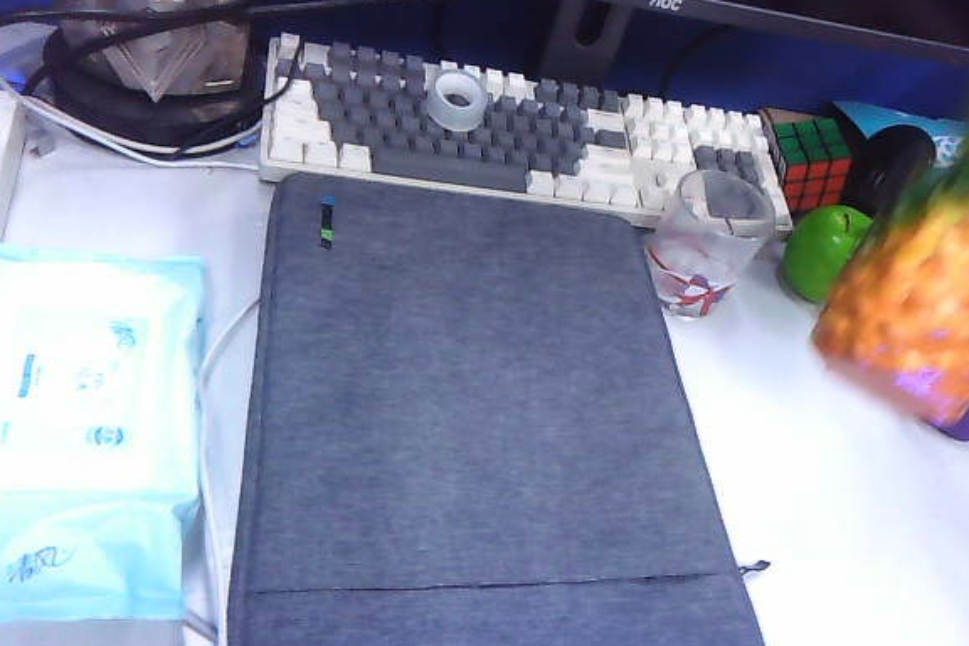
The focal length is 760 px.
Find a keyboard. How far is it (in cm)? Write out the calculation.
Location: (554, 142)
Edges: (267, 106), (773, 168)
Size in pixels = sqrt((773 - 267)^2 + (168 - 106)^2) = 510 px
Actual size: about 42.9 cm
Depth = focal length * actual size / size in pixels = 760 * 42.9 / 510 = 63.9 cm
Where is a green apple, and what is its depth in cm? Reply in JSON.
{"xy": [823, 241], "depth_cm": 63.5}
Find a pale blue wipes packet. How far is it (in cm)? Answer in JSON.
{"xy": [91, 335], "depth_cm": 39.2}
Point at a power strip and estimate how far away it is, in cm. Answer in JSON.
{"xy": [5, 120], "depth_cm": 48.5}
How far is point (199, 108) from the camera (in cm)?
54.9
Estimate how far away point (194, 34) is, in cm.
52.1
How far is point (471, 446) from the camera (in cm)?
45.2
